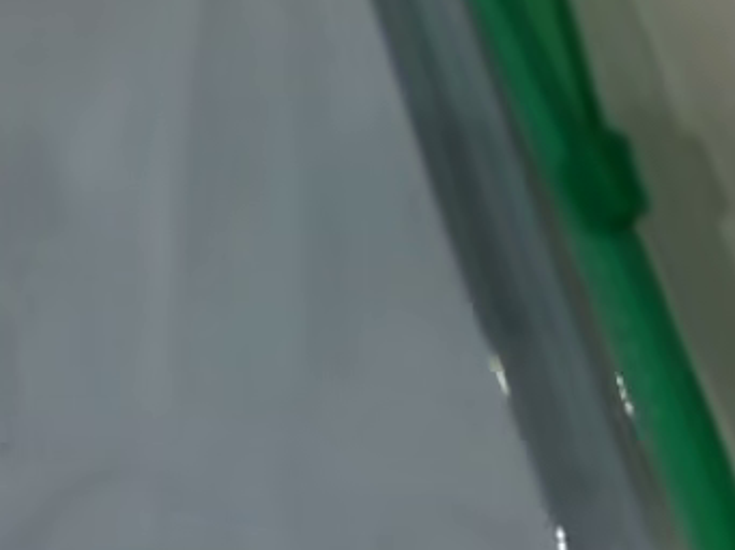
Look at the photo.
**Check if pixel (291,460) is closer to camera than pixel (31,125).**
yes

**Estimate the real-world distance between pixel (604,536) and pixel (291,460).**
Straight line: 2.1 inches.

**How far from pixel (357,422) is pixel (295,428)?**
That's roughly 0.5 inches.

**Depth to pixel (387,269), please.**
Roughly 7.9 inches.

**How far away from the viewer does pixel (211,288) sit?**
Its depth is about 8.6 inches.

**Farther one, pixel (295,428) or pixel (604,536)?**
Pixel (295,428) sits farther back.

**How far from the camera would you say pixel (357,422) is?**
The depth is 8.0 inches.

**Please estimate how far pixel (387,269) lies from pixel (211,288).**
About 1.4 inches.

